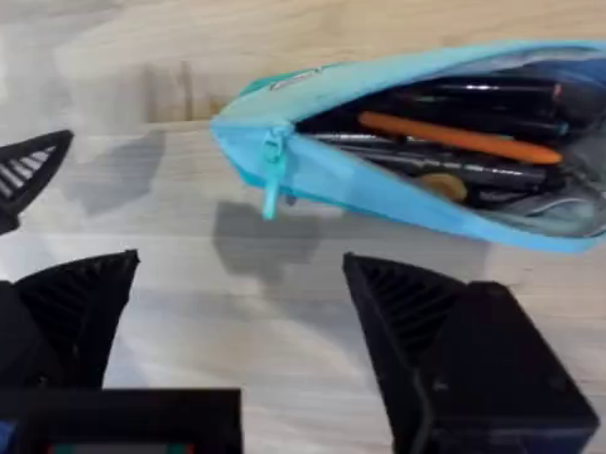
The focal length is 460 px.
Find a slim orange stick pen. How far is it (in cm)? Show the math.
Location: (457, 136)
Endpoints: (359, 117), (561, 158)
Size in pixels = sqrt((561 - 359)^2 + (158 - 117)^2) = 206 px
Physical size ≈ 11.4 cm
Depth = focal length * physical size / size in pixels = 460 * 11.4 / 206 = 25.5 cm
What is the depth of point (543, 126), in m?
0.261
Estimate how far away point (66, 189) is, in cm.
40.2
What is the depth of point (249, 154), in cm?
29.2
